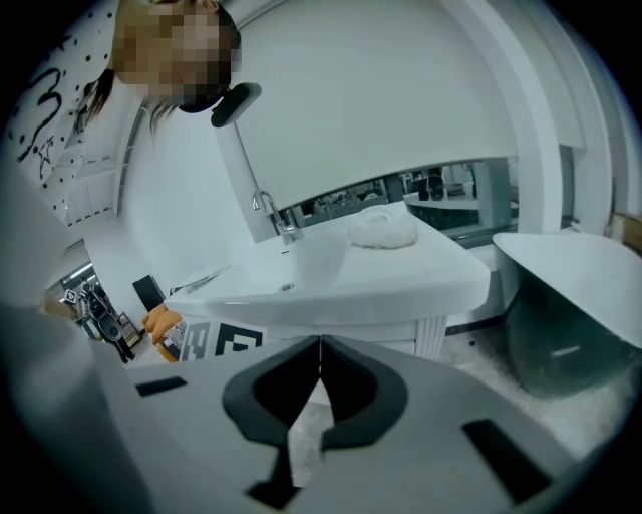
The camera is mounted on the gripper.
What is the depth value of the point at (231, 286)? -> It's roughly 56.8 cm from the lens.
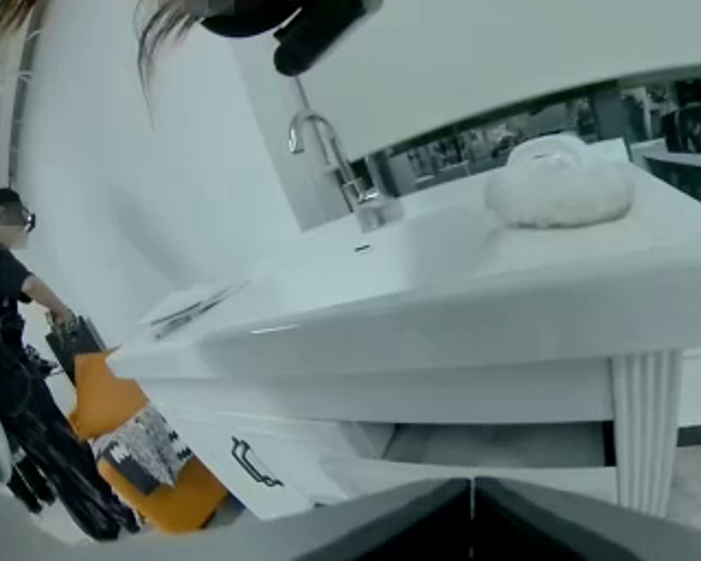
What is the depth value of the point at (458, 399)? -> It's roughly 24.6 cm from the lens.
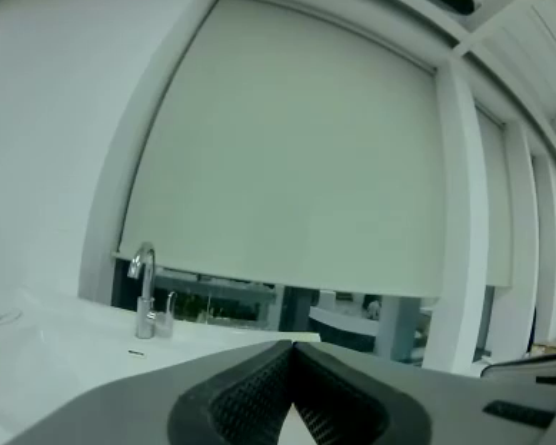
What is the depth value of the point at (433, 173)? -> It's roughly 106.2 cm from the lens.
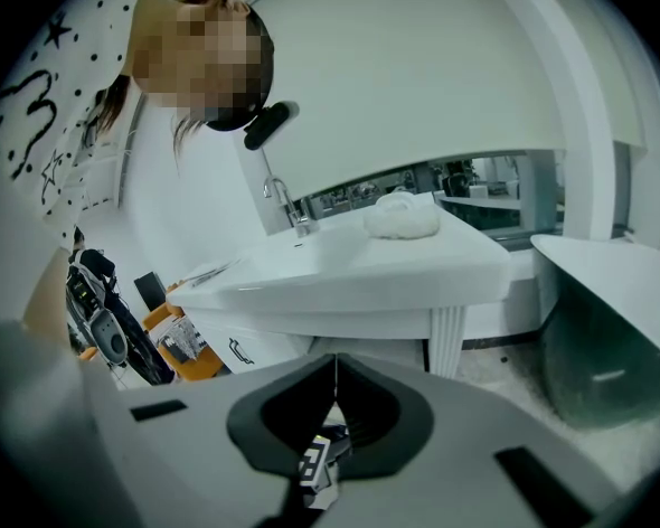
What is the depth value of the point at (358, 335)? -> It's roughly 26.6 cm from the lens.
